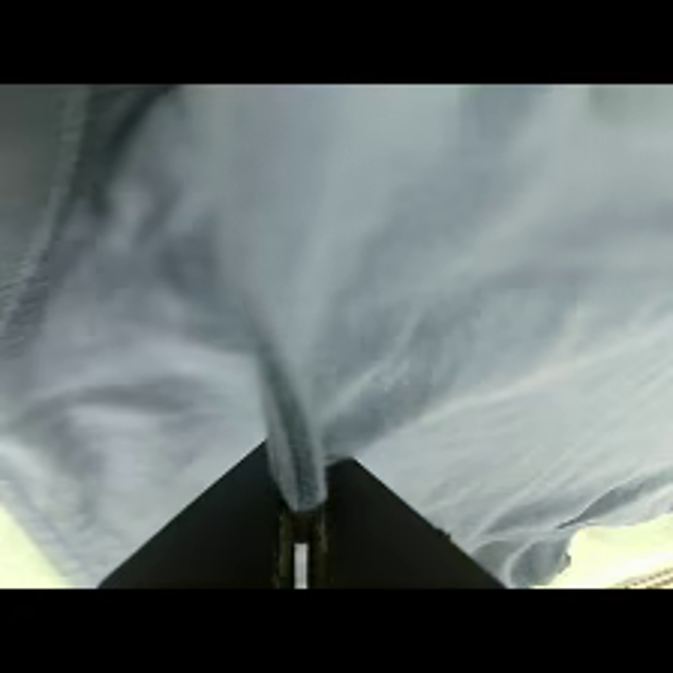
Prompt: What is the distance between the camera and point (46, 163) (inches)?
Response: Roughly 5.3 in from the viewpoint.

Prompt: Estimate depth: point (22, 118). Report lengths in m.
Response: Looks like 0.129 m.

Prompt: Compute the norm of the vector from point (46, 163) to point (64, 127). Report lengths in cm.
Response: It's about 0.8 cm.

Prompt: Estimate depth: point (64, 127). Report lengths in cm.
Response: Around 13.2 cm.

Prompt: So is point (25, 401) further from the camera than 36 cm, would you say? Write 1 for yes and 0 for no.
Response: 0

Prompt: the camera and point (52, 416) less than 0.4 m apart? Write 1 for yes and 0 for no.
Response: 1

